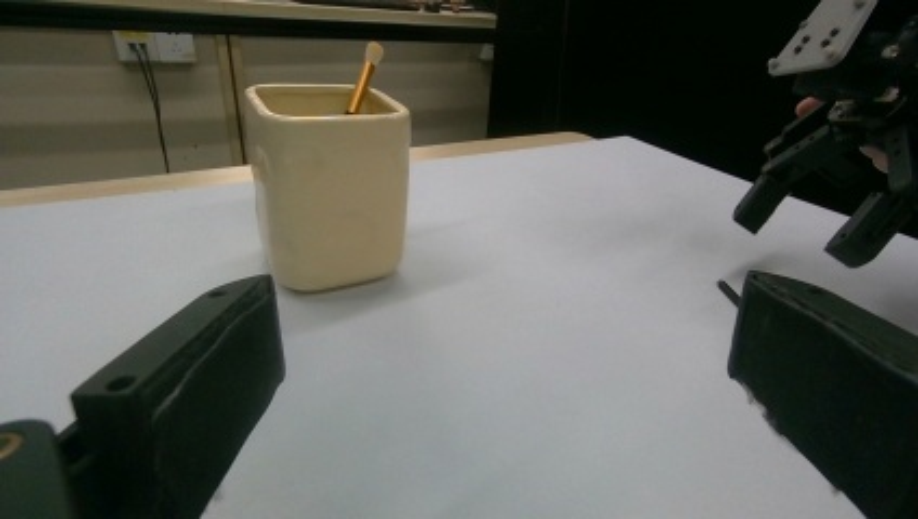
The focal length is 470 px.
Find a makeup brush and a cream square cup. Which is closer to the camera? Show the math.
Makeup brush: pixel (373, 48), depth: about 30.4 cm
Cream square cup: pixel (325, 156), depth: about 24.6 cm
Comparison: 24.6 < 30.4
Answer: cream square cup
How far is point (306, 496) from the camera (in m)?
0.182
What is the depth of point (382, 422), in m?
0.215
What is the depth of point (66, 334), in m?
0.243
